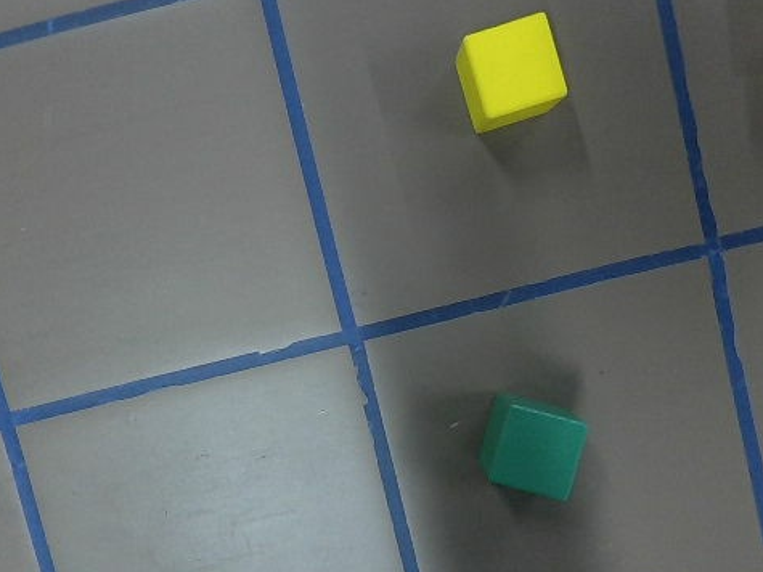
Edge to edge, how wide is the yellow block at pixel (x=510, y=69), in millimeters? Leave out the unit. 57
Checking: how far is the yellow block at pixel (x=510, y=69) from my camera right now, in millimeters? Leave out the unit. 428
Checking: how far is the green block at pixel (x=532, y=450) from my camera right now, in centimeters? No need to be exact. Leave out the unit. 45
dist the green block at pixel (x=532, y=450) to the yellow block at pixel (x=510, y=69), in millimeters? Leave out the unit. 221
